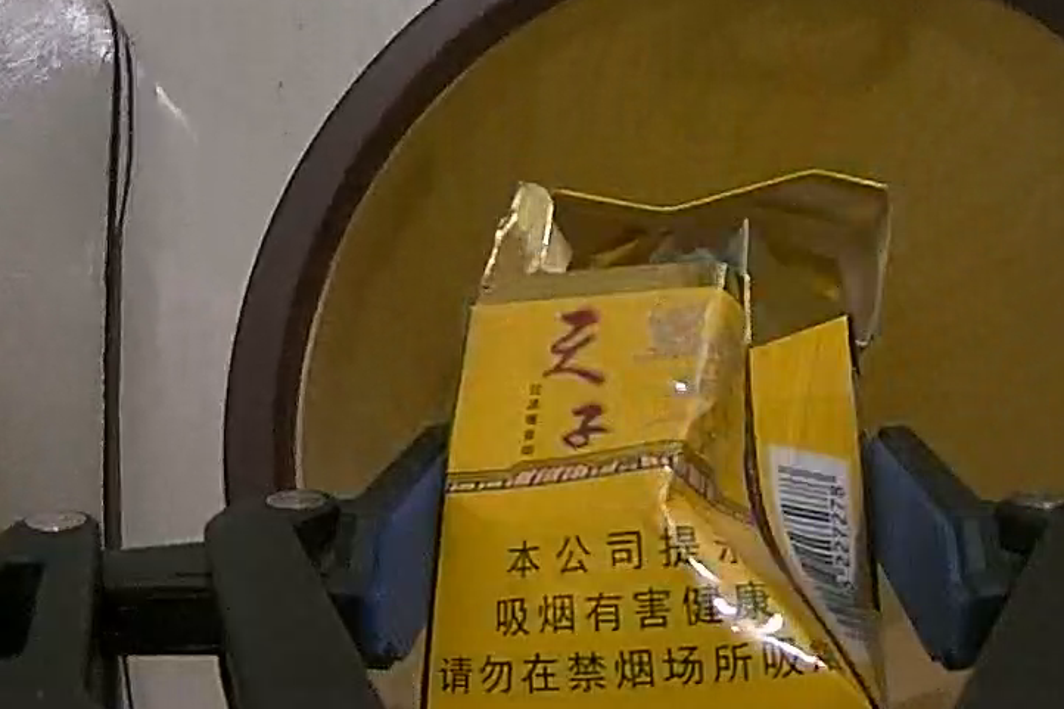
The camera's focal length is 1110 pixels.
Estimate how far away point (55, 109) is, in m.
0.340
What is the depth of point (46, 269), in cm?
32.3
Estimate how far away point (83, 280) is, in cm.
36.8
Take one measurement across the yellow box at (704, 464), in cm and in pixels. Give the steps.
Actual size ~ 4.8 cm
Edges: (448, 461), (858, 467)
Size in the image = sqrt((858 - 448)**2 + (467 - 461)**2) = 410 px
